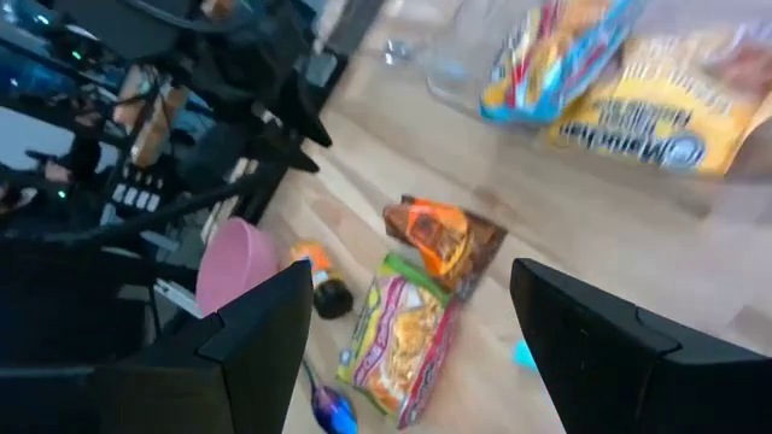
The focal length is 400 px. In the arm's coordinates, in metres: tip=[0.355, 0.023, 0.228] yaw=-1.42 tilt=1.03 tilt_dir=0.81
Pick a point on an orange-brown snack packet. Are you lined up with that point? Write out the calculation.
Orange-brown snack packet: at (456, 239)
Going straight down, the gripper lands at: (651, 337)
Offset right in the image: about -0.142 m
Offset up in the image: about 0.099 m
Image right, in the arm's axes = (cos(yaw), sin(yaw)) = (cos(-1.42), sin(-1.42)) = (0.150, -0.989)
Image up, in the arm's axes = (-sin(yaw), cos(yaw)) = (0.989, 0.150)
Move = offset right * image right + offset up * image up = -0.142 * (0.150, -0.989) + 0.099 * (0.989, 0.150) = (0.077, 0.155) m
Goal = tip + move = (0.355, 0.023) + (0.077, 0.155) = (0.432, 0.178) m
Distance to move = sqrt(0.077^2 + 0.155^2) = 0.173 m
Lined up (within 0.02 m)? 0.173 >= 0.02, so no
